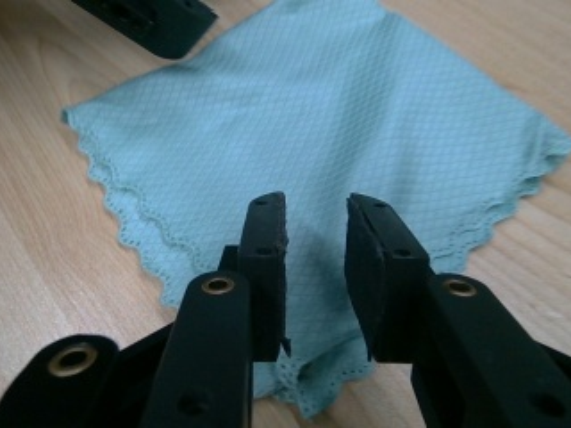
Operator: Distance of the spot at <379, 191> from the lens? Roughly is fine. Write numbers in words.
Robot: One hundred fourteen millimetres
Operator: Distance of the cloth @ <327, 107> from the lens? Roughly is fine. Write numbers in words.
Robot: One hundred forty-six millimetres
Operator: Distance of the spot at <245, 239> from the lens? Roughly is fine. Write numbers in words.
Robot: Seventy-seven millimetres
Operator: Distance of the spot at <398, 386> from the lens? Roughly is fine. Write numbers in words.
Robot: One hundred three millimetres
